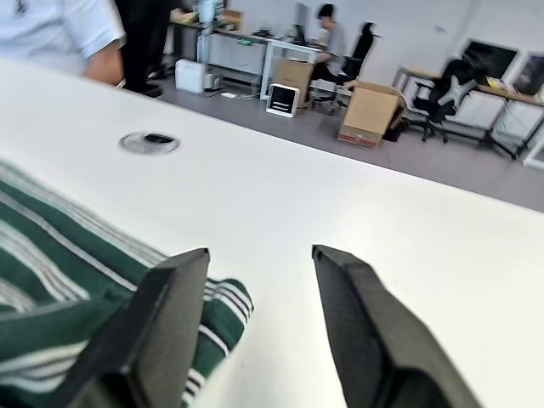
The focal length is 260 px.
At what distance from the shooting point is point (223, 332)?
0.396 feet

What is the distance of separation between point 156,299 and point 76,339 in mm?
71

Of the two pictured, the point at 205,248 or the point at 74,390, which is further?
the point at 205,248

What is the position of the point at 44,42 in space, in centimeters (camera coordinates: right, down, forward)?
(-64.3, -51.9, 72.1)

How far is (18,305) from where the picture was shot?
116mm

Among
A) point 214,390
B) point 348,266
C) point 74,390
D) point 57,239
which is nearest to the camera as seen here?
point 74,390

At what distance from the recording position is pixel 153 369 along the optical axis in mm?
64

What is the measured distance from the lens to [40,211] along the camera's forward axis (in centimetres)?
17.7

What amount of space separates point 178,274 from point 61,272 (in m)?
0.107

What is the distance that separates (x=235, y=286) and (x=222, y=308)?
0.060ft

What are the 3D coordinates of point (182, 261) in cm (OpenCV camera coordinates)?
(-2.8, 1.3, 8.4)

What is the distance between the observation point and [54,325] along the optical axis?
0.110 m

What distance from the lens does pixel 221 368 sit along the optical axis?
0.368ft

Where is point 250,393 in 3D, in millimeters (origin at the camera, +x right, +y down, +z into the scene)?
(-8, 71, 108)

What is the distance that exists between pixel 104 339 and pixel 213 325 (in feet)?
0.213

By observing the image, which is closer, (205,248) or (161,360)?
(161,360)

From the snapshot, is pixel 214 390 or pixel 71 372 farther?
pixel 214 390

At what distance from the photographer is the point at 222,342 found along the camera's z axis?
0.118 metres

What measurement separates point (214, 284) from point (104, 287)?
56mm

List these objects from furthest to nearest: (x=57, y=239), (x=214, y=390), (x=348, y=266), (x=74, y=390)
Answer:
1. (x=57, y=239)
2. (x=214, y=390)
3. (x=348, y=266)
4. (x=74, y=390)

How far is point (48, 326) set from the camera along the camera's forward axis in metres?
0.109

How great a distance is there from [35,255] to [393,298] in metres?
0.180

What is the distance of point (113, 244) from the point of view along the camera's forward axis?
16.5cm
